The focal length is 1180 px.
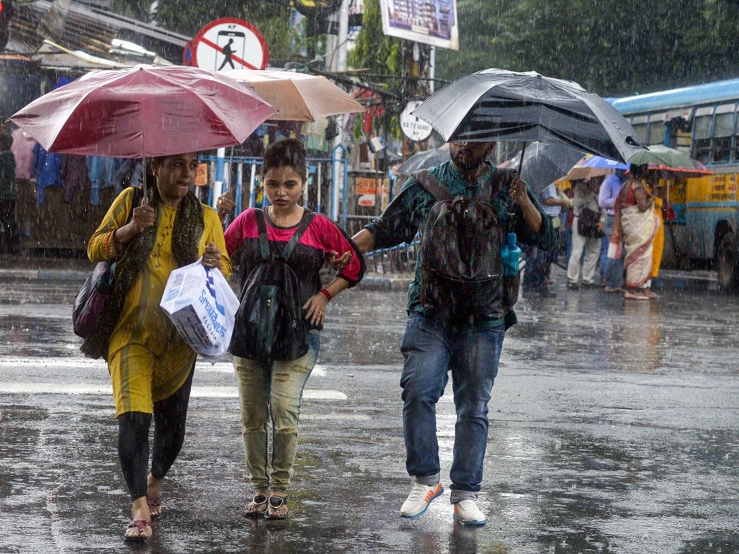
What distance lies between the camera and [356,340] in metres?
11.2

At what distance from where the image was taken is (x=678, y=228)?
22.3 meters

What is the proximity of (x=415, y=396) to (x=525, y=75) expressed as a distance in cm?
149

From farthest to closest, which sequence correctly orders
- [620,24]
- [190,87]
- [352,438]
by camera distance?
1. [620,24]
2. [352,438]
3. [190,87]

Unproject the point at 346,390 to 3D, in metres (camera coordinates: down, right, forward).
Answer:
(0.81, -0.16, 8.39)

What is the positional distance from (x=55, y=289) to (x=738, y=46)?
23.0 m

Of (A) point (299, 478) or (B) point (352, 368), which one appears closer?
(A) point (299, 478)

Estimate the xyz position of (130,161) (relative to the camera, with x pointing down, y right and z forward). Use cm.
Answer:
(-170, -350, 1726)

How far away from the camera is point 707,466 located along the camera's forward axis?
6302 mm

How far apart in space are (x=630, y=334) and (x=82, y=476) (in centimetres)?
813

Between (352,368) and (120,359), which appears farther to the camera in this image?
(352,368)

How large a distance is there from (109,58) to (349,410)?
562 inches

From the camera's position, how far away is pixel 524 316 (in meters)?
14.1

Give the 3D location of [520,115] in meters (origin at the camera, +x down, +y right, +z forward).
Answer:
(-0.68, 0.64, 4.98)

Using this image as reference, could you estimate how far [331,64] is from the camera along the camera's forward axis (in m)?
29.4

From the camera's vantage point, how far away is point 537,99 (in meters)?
4.97

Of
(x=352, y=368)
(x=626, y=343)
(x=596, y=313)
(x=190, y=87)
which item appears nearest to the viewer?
(x=190, y=87)

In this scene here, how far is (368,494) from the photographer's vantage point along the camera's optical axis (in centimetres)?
549

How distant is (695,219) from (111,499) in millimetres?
18130

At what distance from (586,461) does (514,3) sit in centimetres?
3550

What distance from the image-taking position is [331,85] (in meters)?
6.30

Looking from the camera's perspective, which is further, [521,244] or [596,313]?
[596,313]

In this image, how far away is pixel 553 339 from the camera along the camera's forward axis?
38.9 ft
